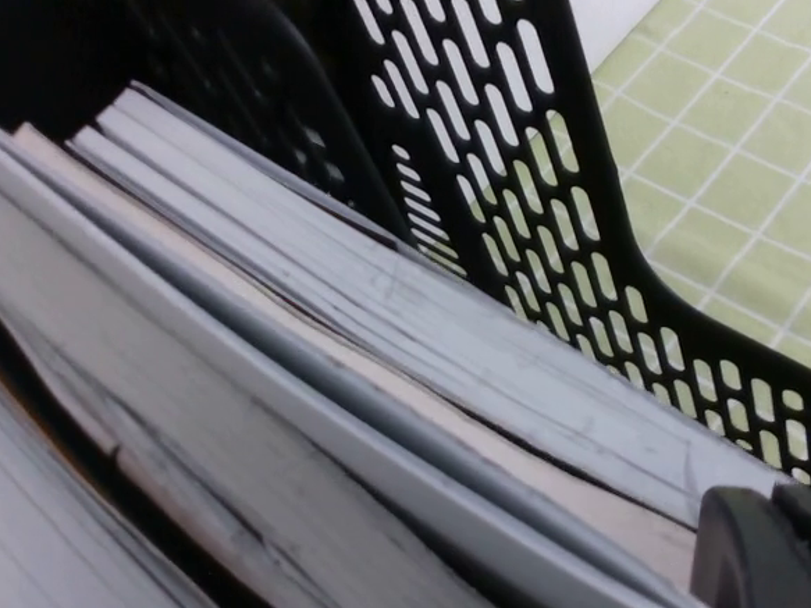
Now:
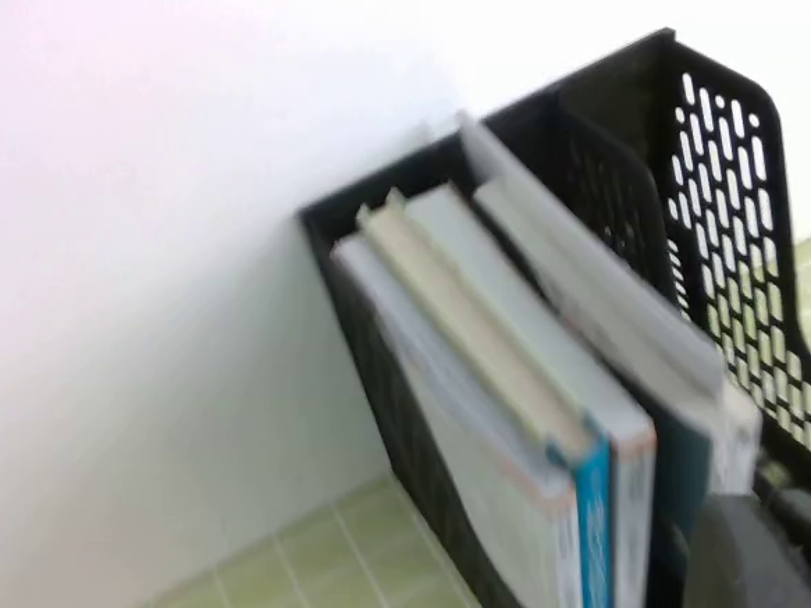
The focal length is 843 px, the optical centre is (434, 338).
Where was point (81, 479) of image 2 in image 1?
out of view
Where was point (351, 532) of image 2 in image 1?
out of view
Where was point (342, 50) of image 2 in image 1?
out of view
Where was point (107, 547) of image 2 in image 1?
out of view
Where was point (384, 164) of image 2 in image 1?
out of view
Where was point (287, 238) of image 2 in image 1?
out of view
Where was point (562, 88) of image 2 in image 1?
out of view
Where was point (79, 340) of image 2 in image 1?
out of view
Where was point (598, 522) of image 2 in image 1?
out of view
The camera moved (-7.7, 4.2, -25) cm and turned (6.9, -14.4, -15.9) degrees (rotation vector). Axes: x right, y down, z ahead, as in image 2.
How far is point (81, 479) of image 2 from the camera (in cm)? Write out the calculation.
Same point in image 1: out of view, so can't triangulate
Depth ~ 52.9 cm
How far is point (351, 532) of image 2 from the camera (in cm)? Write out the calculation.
Same point in image 1: out of view, so can't triangulate
Depth ~ 65.2 cm
